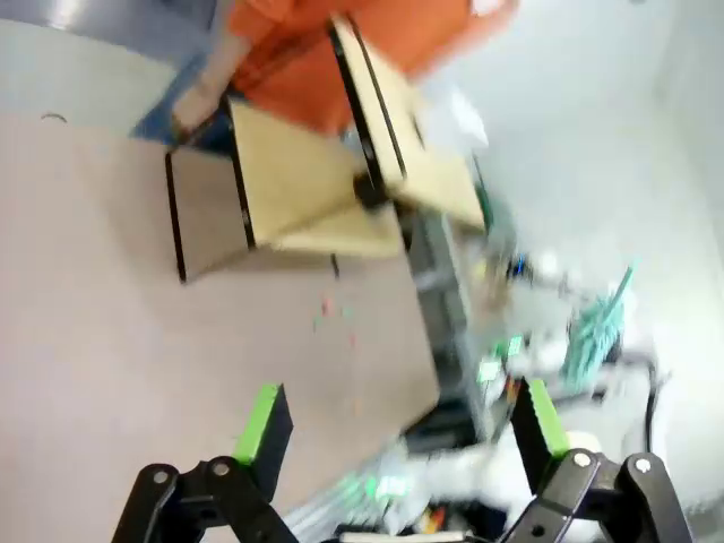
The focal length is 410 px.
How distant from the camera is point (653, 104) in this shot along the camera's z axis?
104.21 inches

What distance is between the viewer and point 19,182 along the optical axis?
14.26 inches

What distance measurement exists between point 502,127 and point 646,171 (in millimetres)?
1353

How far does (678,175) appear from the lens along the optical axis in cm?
263.3

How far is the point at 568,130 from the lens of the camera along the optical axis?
3168 mm

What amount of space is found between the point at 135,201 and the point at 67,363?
247 millimetres

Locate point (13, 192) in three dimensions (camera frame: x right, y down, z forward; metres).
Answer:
(-0.415, -0.101, 0.353)

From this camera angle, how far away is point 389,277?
1.11m

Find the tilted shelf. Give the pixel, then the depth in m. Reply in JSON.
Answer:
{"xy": [289, 181], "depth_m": 0.561}

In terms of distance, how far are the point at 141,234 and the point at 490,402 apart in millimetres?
2035

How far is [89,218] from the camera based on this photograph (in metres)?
0.45

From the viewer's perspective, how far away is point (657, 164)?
273.6cm

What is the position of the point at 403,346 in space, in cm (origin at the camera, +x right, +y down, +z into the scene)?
(10.8, 18.2, 106.8)

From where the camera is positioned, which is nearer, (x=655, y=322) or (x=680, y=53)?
(x=680, y=53)

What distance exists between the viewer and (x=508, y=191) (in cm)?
358.5

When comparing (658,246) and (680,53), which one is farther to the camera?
(658,246)

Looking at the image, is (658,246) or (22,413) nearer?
(22,413)

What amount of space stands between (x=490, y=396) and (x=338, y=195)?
5.840ft
